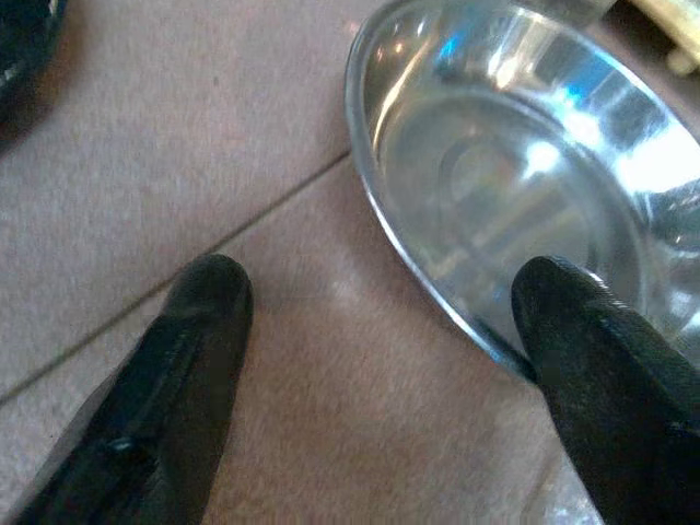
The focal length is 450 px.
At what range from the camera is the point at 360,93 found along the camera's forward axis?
0.119 metres

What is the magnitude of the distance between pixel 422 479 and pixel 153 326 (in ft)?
0.257

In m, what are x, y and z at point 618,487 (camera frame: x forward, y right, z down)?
(0.065, 0.040, 0.033)

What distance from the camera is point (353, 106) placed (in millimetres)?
116

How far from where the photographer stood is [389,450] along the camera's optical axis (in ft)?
0.371

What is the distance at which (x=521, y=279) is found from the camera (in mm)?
98

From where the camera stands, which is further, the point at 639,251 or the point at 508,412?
the point at 639,251

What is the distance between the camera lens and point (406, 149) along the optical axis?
0.157m

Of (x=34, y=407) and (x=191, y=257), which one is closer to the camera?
(x=34, y=407)

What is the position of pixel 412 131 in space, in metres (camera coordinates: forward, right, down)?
(0.160, 0.022, -0.049)

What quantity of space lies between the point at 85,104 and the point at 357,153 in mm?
81

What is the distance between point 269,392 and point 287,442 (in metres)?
0.012

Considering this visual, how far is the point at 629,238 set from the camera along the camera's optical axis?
17.8 cm

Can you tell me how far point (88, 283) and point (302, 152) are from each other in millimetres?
74

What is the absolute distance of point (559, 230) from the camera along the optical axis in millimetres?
170

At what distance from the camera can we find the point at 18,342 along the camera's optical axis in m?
0.096

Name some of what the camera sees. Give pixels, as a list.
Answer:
- steel dish (514, 208)
